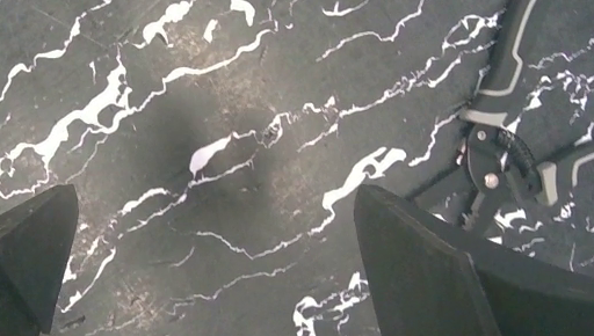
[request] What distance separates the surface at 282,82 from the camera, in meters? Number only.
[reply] 0.263
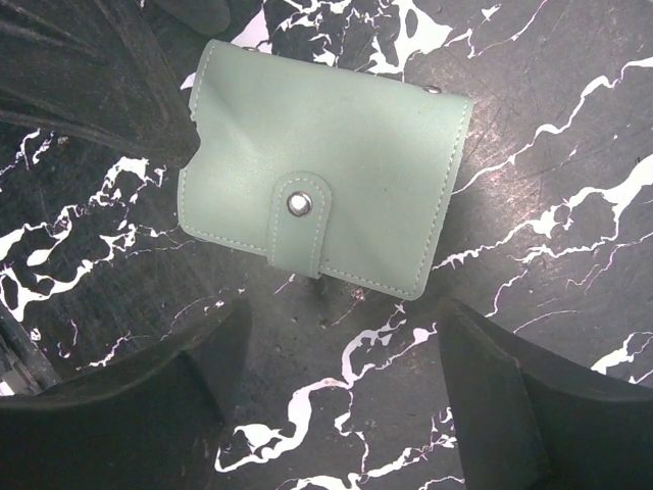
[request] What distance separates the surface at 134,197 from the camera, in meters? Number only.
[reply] 0.207
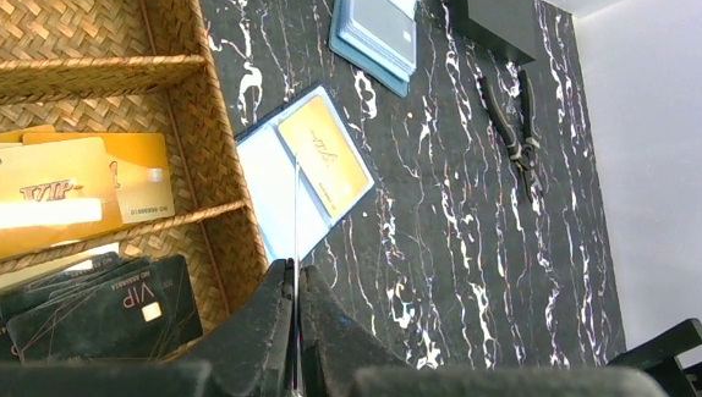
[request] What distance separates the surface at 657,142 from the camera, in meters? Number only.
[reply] 0.843
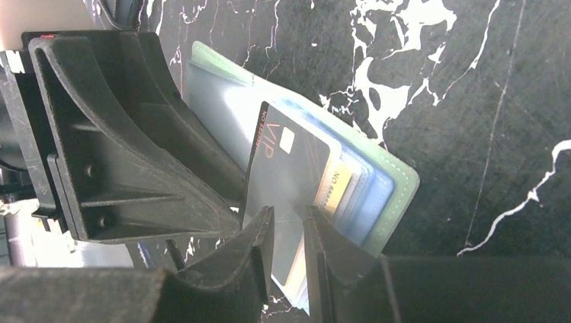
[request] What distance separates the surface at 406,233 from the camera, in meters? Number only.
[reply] 0.131
